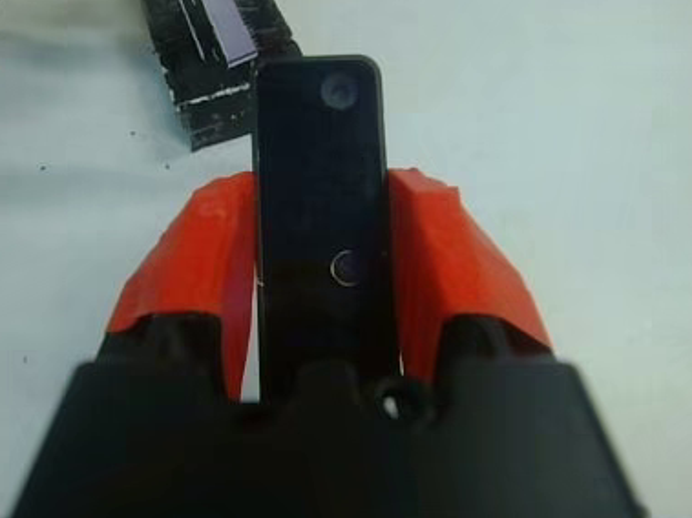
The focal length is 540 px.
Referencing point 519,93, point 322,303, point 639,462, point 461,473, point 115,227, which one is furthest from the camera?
point 519,93

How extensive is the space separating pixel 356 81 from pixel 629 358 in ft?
0.416

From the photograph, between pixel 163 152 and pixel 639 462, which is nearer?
pixel 639 462

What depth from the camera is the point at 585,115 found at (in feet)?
0.736

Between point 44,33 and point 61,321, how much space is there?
0.491 ft

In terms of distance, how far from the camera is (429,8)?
0.255 metres

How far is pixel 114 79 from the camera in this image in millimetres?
232

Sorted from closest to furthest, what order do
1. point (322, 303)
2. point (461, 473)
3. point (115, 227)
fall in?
point (461, 473)
point (322, 303)
point (115, 227)

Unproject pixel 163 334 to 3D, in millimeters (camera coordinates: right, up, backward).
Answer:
(-24, -10, -72)

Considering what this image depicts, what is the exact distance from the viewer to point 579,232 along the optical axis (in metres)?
0.199

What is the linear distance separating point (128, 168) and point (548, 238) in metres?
0.160

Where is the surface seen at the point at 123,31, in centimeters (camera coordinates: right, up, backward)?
(-10.4, 10.6, -24.5)

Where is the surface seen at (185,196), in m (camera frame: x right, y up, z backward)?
(-0.061, 0.024, -0.203)

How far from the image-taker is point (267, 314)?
11.3cm

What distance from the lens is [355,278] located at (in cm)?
11.3

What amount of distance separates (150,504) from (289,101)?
0.291 feet

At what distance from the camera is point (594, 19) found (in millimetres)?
252

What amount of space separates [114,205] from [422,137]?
123 mm

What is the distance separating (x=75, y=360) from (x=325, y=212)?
0.110 meters

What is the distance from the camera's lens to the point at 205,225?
0.307ft

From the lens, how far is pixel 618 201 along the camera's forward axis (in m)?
0.206

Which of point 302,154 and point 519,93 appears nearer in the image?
point 302,154

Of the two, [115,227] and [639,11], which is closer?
[115,227]
